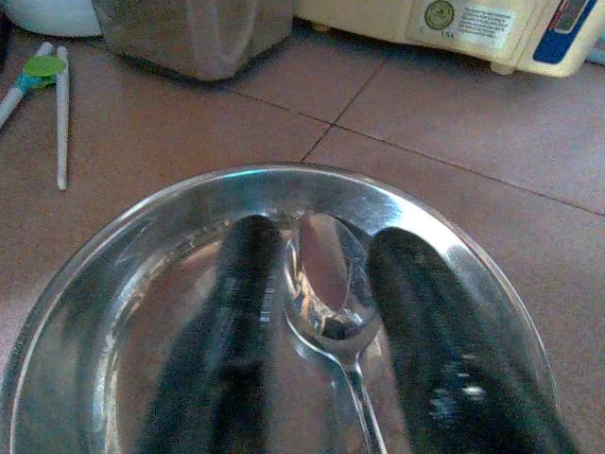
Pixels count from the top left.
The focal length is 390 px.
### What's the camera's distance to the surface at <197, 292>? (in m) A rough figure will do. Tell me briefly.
Maybe 0.17 meters.

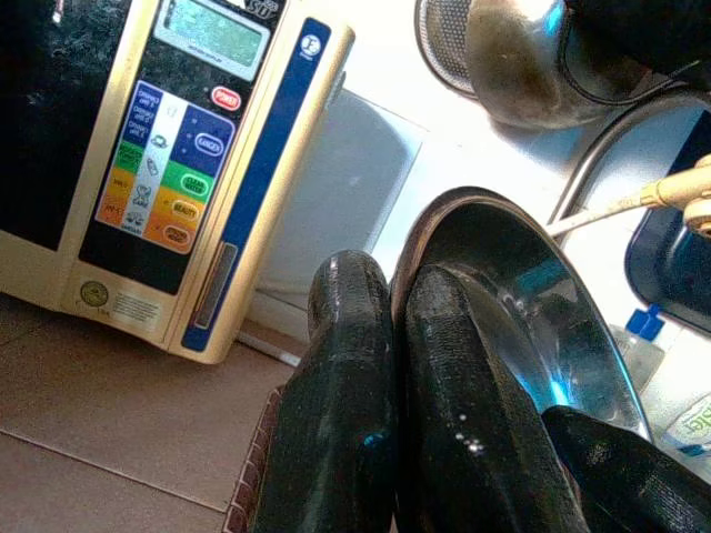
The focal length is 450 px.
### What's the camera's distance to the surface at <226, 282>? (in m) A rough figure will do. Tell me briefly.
Maybe 0.33 meters.

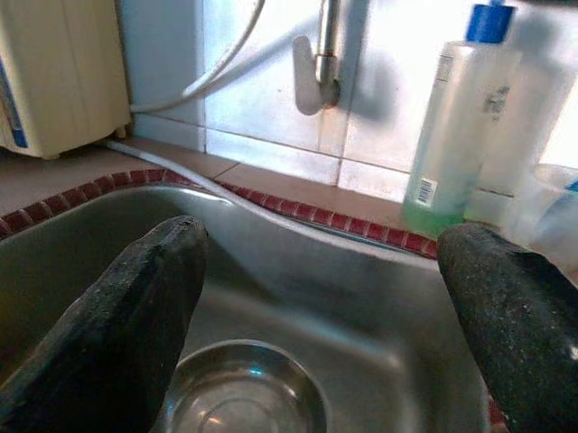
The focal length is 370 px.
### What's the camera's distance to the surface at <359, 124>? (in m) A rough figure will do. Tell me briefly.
Maybe 0.40 meters.

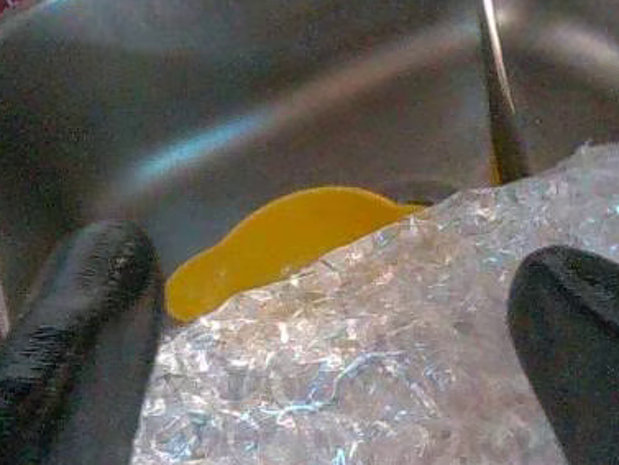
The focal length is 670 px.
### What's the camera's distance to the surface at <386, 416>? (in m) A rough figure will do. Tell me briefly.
Maybe 0.11 meters.

